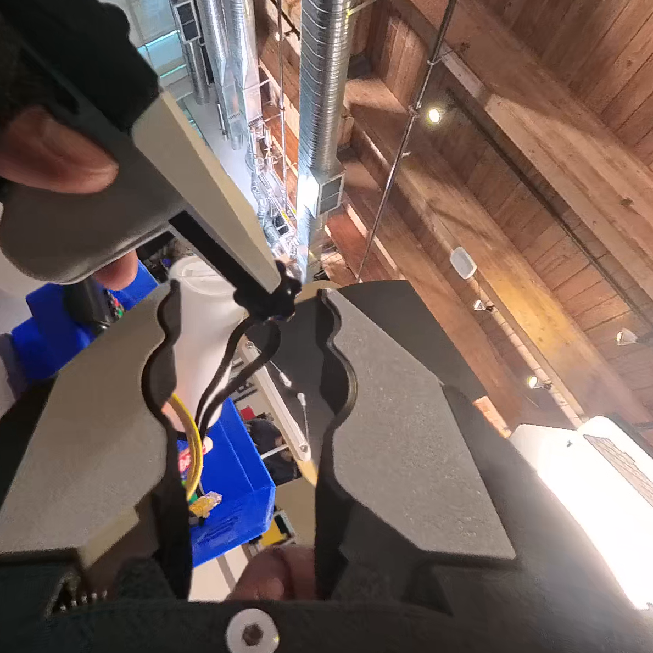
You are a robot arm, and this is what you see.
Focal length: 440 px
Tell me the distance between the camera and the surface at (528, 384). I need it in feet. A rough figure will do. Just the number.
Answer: 15
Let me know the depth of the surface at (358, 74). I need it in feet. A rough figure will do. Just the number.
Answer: 15
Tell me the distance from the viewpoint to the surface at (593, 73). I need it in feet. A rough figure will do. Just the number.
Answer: 9
